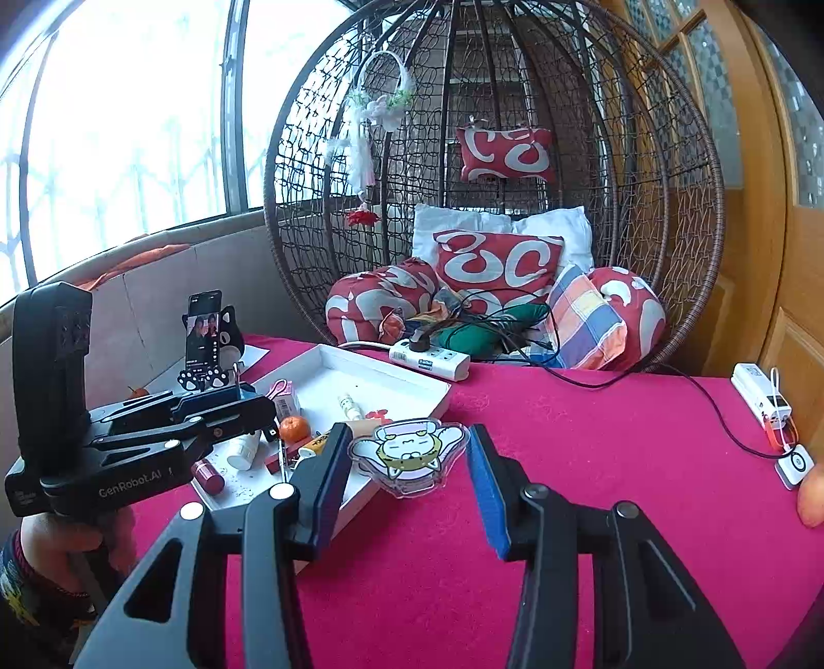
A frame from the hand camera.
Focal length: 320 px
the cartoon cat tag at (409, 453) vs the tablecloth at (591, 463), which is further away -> tablecloth
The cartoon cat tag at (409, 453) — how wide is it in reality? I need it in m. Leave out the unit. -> 0.039
